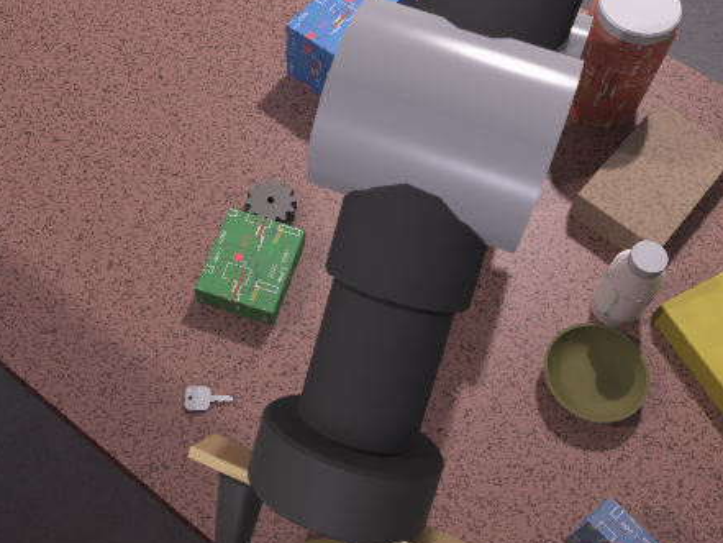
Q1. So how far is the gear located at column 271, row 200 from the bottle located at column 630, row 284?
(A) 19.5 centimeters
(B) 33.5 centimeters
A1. (B)

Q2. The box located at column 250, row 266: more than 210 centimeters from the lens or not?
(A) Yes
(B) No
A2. (B)

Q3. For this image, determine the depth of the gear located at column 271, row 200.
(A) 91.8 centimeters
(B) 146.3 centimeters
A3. (A)

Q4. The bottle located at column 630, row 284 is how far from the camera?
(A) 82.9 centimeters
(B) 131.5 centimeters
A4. (A)

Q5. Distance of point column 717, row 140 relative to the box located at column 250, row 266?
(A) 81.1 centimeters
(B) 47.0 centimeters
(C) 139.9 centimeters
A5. (B)

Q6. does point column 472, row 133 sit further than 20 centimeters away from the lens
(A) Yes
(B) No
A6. (A)

